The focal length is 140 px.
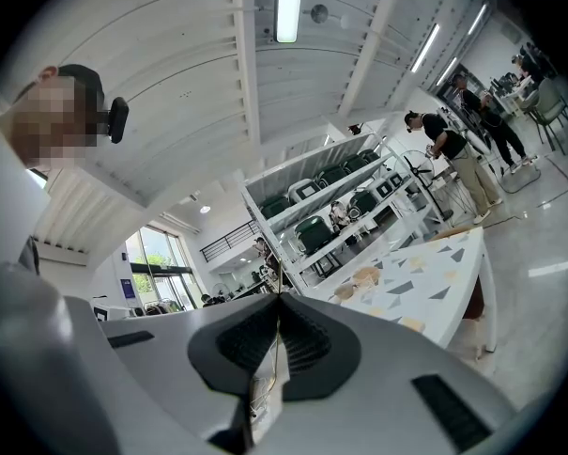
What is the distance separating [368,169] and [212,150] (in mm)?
2088

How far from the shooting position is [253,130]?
1.68 m

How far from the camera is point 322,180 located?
4.576 ft

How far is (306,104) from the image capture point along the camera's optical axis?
187.2cm

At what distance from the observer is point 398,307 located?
14.64 inches

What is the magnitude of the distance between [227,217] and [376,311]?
22.913ft

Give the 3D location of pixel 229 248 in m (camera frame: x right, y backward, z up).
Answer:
(-2.547, -6.380, -0.997)

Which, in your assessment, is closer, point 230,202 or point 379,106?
point 379,106

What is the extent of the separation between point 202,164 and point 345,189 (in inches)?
81.20

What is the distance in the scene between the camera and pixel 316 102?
1.92 meters

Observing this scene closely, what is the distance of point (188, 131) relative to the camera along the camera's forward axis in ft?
4.31

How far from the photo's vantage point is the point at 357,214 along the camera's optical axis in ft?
4.79

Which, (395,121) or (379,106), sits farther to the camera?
(395,121)

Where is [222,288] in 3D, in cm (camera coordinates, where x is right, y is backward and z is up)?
(-272.3, -572.2, -268.4)

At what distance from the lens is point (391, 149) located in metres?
1.52

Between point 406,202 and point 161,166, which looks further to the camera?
point 406,202

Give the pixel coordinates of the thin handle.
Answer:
[275, 357]

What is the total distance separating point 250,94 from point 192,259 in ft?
21.79
